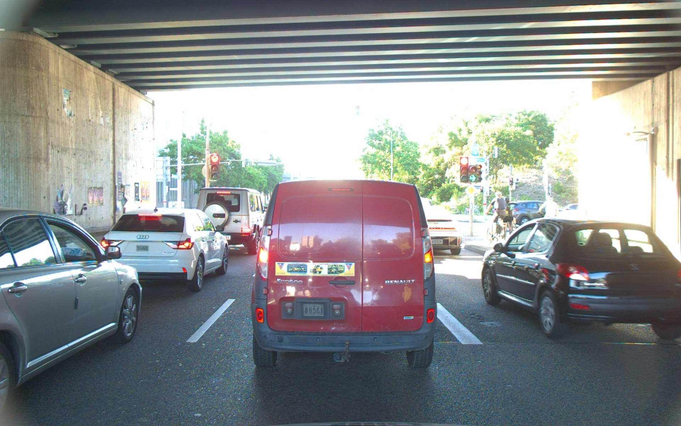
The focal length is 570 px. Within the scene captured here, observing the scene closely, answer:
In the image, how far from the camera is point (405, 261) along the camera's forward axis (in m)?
5.10

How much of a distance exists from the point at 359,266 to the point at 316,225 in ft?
1.67

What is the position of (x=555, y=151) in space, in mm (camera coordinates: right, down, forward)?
(19535, -5161, 53400)

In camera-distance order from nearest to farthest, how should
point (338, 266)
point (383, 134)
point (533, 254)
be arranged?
point (338, 266) → point (533, 254) → point (383, 134)

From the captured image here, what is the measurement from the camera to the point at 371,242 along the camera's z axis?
5.03 m

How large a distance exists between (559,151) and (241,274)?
4654cm

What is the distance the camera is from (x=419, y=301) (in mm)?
5122

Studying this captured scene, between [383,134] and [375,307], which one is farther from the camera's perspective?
[383,134]

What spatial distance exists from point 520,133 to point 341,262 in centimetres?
6796

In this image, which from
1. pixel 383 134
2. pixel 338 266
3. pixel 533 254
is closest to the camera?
pixel 338 266

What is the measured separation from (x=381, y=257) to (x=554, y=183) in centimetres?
6752

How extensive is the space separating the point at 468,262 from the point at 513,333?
349 inches

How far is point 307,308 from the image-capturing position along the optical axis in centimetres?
507

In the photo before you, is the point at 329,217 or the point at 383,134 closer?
the point at 329,217

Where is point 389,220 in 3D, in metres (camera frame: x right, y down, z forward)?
(0.39, 0.10, 5.14)

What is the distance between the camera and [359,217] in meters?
5.06

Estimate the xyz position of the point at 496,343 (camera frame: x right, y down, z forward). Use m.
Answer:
(1.74, 1.48, 6.64)

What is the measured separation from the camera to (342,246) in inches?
198

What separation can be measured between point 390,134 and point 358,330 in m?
69.0

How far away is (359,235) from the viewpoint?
16.7 feet

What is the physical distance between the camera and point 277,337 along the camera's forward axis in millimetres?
4996

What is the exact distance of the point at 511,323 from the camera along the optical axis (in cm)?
776

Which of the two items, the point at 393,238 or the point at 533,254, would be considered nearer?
the point at 393,238
